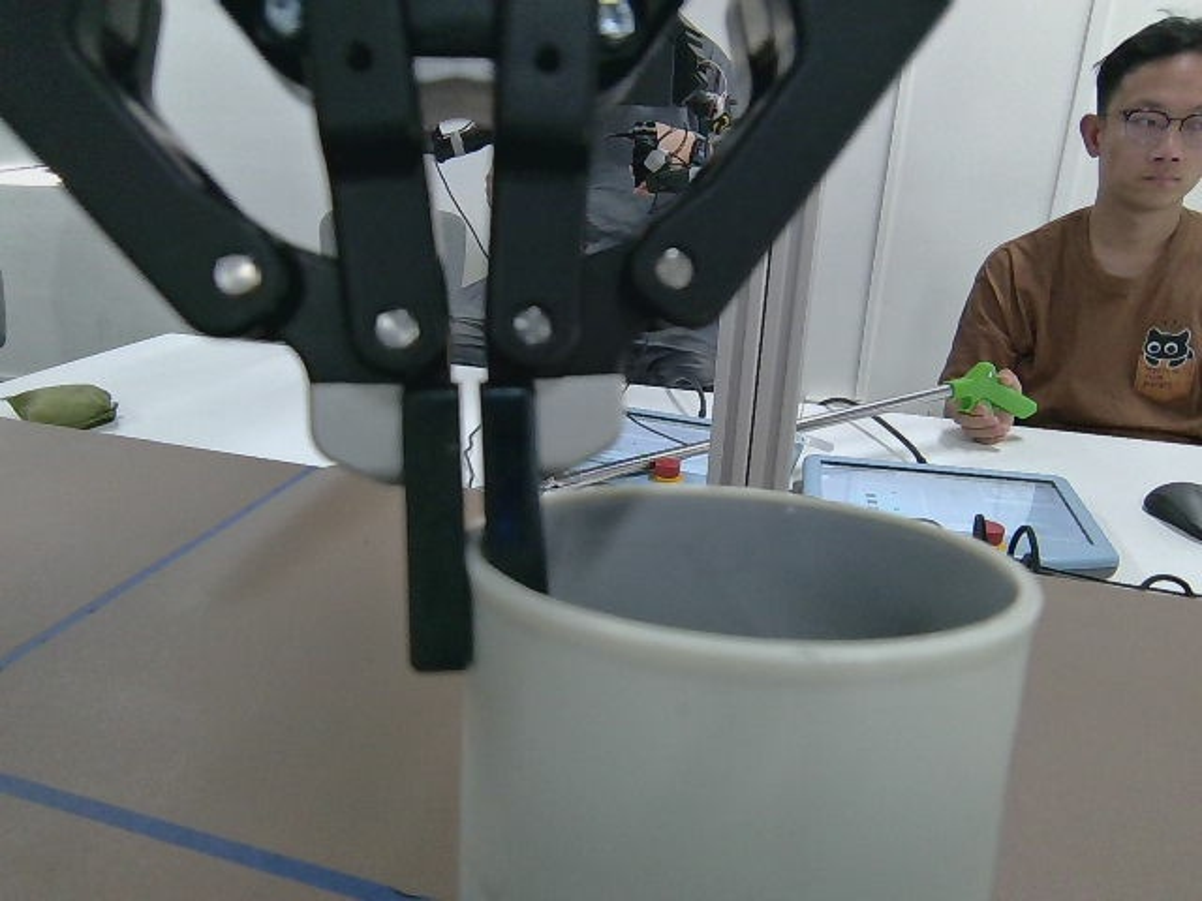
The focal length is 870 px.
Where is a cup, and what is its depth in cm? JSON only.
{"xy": [754, 699], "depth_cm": 10.1}
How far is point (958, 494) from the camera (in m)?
0.97
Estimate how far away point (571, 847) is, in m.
0.11
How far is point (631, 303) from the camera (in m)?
0.13
